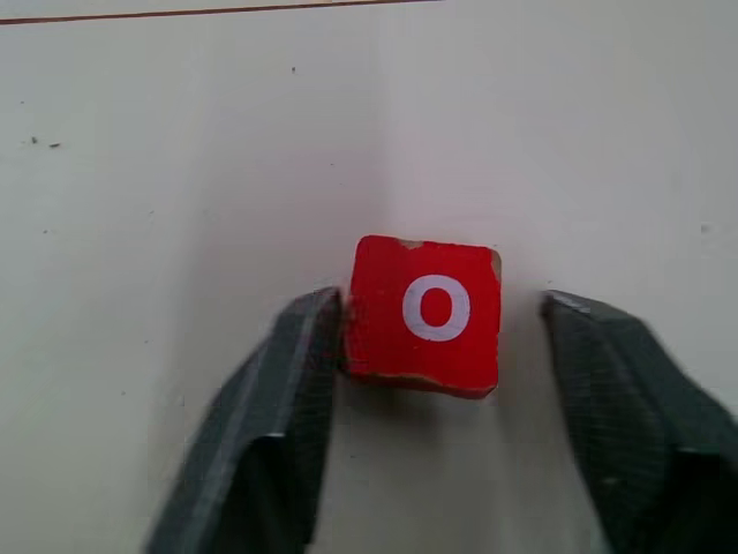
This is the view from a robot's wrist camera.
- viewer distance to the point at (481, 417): 9.4 cm
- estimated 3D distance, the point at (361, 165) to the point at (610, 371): 7.3 cm
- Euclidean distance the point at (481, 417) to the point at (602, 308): 3.2 cm
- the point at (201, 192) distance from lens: 11.4 cm
